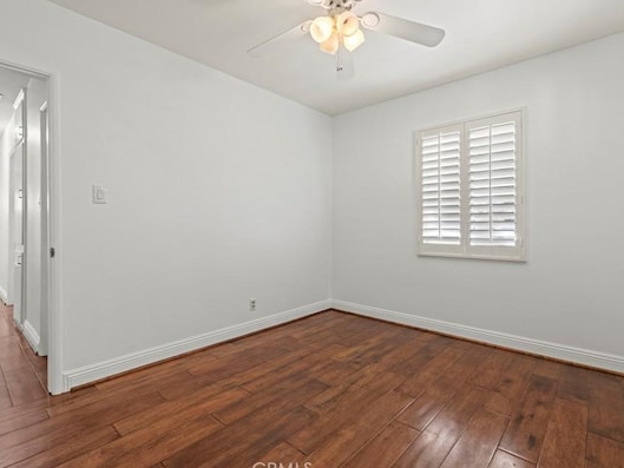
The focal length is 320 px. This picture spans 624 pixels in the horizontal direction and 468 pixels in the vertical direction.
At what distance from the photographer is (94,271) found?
7.72ft

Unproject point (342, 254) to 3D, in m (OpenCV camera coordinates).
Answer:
(0.41, 0.26, 4.29)

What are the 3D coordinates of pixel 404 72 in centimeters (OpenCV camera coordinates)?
(88, -154, 305)

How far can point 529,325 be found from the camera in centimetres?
288

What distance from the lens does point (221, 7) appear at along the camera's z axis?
2145mm

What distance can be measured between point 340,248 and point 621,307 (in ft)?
8.95

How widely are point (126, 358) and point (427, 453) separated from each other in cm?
219

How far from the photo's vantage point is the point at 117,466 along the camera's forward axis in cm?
152

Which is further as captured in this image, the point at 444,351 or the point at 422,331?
the point at 422,331

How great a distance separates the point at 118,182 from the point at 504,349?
3568mm

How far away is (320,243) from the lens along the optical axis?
14.0 feet

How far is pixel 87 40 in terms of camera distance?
2.28 metres

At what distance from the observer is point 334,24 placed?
1.88m

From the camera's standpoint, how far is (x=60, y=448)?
164cm

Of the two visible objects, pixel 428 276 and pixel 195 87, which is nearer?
pixel 195 87

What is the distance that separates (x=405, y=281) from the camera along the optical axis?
3691 mm

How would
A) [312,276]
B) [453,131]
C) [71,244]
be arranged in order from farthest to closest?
1. [312,276]
2. [453,131]
3. [71,244]

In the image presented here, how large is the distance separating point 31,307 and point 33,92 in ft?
6.55

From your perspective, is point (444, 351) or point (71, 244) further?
point (444, 351)

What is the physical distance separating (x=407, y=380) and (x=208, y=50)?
3.06 meters

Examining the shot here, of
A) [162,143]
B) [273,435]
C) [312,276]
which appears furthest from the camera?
[312,276]

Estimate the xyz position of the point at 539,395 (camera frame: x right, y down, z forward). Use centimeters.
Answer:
(151, 107, 216)

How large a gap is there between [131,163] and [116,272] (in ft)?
2.79
